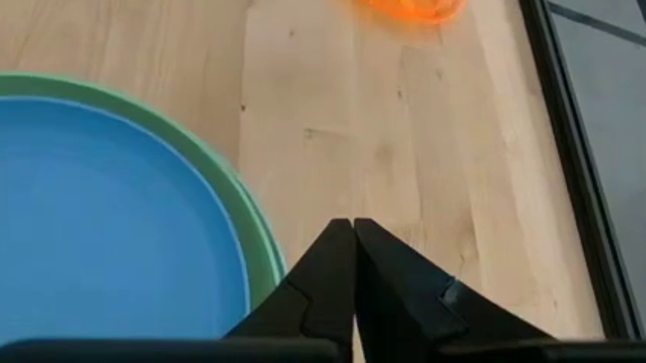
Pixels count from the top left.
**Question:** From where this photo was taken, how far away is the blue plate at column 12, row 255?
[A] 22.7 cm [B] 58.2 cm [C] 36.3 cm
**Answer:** [A] 22.7 cm

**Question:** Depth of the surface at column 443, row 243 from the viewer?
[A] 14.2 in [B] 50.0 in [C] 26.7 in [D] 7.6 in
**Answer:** [A] 14.2 in

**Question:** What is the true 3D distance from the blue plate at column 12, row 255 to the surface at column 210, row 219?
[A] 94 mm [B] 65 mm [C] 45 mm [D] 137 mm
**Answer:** [A] 94 mm

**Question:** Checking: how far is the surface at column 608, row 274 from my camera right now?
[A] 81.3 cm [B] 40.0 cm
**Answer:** [B] 40.0 cm

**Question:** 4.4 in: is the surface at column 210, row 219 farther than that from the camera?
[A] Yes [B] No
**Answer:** [A] Yes

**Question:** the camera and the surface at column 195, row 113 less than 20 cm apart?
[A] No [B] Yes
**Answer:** [A] No

